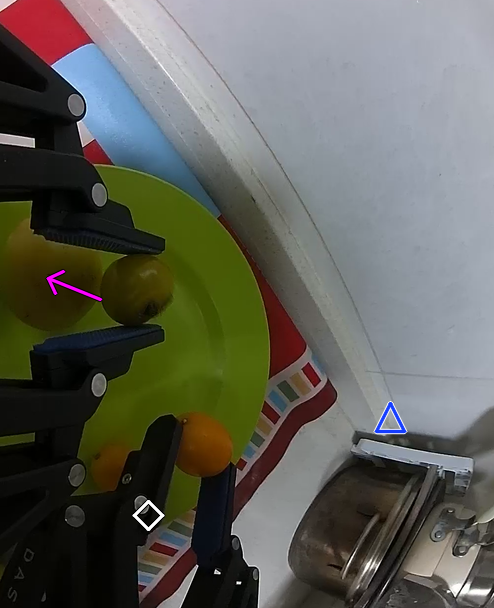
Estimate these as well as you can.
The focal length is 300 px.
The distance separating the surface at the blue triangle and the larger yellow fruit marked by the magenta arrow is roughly 14.3 in.
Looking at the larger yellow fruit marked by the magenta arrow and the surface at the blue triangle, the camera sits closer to the larger yellow fruit marked by the magenta arrow.
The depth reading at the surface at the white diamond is 3.3 in.
